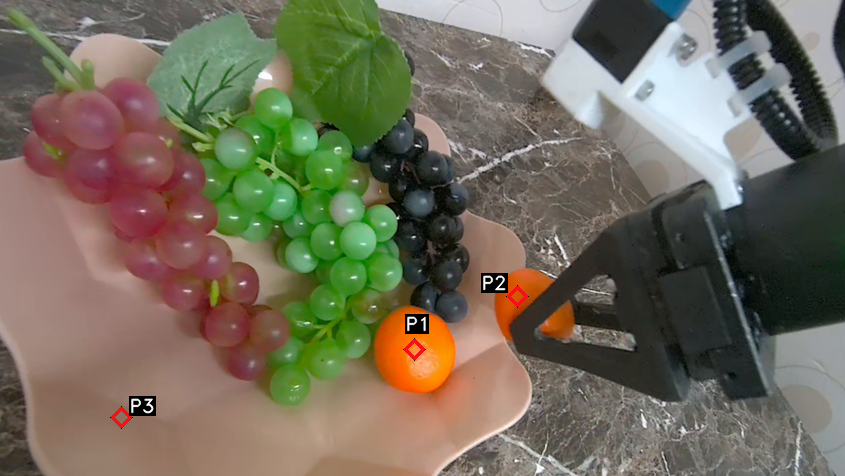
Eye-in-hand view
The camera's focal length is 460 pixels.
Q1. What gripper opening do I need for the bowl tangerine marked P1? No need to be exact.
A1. around 44 millimeters

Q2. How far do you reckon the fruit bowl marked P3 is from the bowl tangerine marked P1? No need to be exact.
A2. around 122 millimeters

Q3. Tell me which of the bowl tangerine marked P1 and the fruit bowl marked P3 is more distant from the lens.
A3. the bowl tangerine

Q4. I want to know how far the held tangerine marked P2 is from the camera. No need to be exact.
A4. around 232 millimeters

